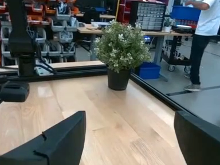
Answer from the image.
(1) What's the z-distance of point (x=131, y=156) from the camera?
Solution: Depth: 37.6 cm.
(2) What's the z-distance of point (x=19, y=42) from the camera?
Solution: Depth: 55.9 cm.
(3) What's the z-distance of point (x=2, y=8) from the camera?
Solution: Depth: 225.8 cm.
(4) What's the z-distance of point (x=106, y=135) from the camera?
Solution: Depth: 43.1 cm.
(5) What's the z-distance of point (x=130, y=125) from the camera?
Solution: Depth: 47.7 cm.
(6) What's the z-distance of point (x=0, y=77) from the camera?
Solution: Depth: 60.8 cm.
